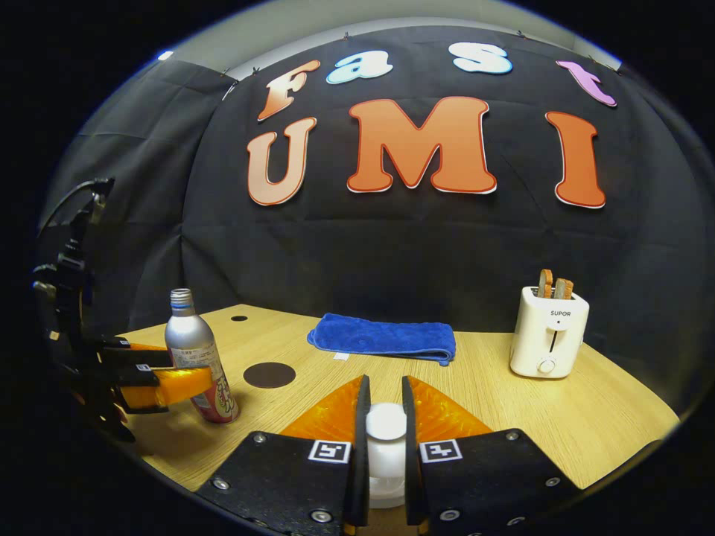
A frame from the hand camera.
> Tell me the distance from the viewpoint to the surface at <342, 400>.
roughly 11.1cm
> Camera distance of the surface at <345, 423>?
roughly 8.8cm
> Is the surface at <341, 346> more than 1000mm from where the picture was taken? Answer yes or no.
no
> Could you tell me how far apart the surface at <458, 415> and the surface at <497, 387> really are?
roughly 29.9cm
